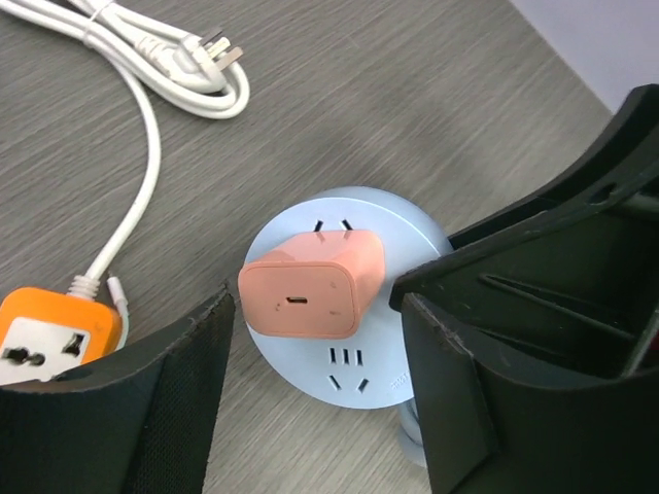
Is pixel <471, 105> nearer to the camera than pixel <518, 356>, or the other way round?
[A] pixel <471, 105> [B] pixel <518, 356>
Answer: B
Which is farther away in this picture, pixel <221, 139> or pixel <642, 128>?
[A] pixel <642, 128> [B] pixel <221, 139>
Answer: B
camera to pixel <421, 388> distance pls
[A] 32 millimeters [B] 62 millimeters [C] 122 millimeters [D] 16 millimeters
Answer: C
